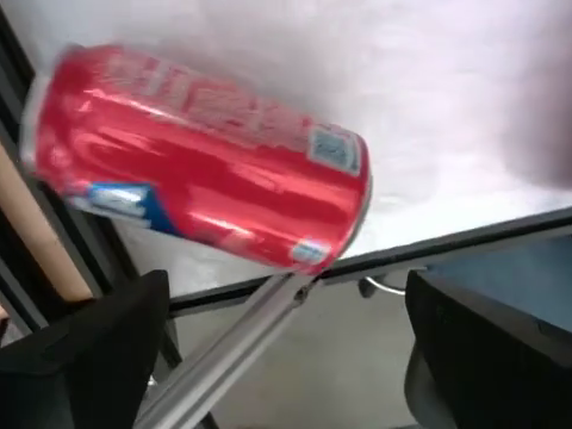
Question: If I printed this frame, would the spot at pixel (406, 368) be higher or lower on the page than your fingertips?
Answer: Lower.

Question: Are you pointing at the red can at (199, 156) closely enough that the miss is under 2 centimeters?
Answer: No.

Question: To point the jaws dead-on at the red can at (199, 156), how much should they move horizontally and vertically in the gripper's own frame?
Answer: 2.7 centimeters to the left, 3.1 centimeters up.

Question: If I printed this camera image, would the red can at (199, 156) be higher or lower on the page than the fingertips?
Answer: Higher.

